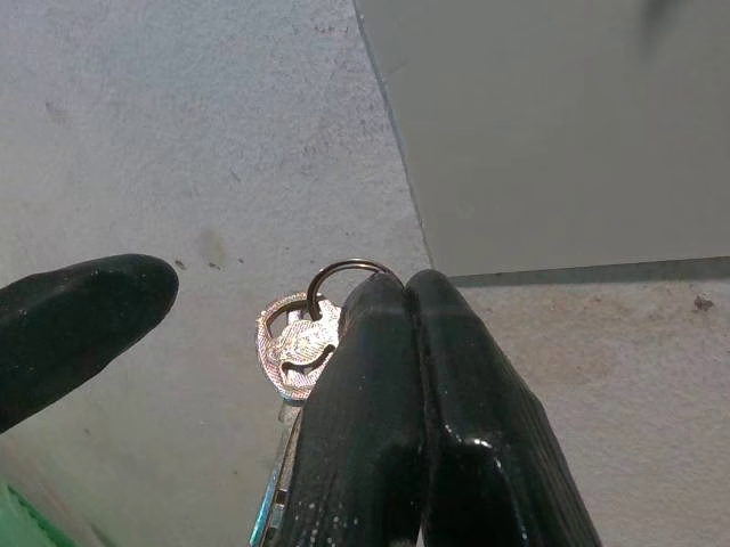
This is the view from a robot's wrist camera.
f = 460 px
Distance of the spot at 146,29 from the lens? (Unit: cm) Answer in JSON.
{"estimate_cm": 21.5}
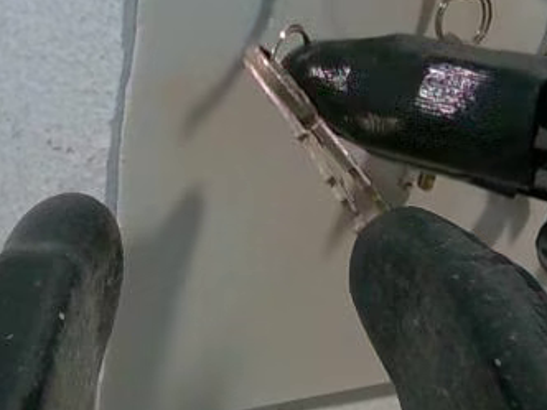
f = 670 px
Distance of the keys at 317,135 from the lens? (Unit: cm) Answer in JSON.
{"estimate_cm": 17.2}
